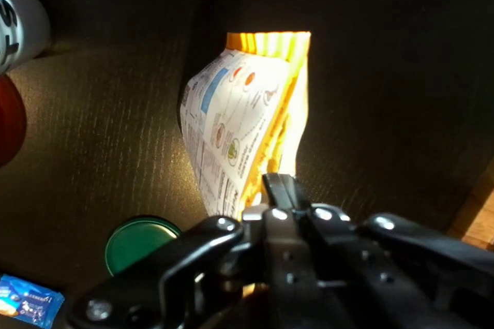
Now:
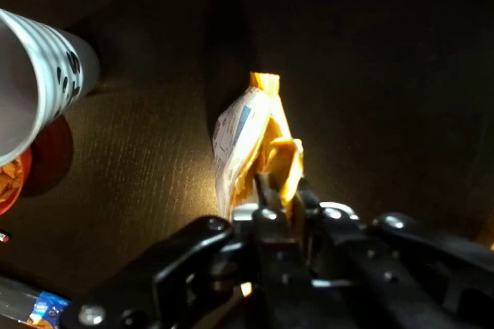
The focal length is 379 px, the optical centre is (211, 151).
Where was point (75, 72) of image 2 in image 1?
[9, 25]
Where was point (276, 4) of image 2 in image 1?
out of view
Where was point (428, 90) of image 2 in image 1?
[416, 46]
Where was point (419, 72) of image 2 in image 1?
[407, 26]
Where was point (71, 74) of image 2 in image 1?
[2, 26]
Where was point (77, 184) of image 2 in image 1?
[34, 158]
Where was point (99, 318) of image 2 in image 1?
on the gripper
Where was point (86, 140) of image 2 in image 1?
[40, 109]
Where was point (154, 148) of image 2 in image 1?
[117, 116]
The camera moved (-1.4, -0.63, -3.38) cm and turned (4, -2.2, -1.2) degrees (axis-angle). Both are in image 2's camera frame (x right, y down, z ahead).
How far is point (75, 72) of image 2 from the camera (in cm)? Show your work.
In image 1: (9, 25)
Lens distortion: small
With the camera's turn undone = (9, 25) rotated by (-4, 2.2, 1.2) degrees = (33, 52)
Parallax in x = 33 − 75 = -42 px
Pixels from centre = 33 − 211 = -178 px
Depth = (focal length × move right − pixels from centre × move ahead) ÷ parallax = (379 × (-1.4) − (-178) × (-3.38)) ÷ (-42) = (-530.6 − 601.64) ÷ (-42) = -1132.24 ÷ (-42) = 27.0 cm
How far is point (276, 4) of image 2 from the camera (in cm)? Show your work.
In image 1: out of view, so can't triangulate
Depth ≈ 35.2 cm
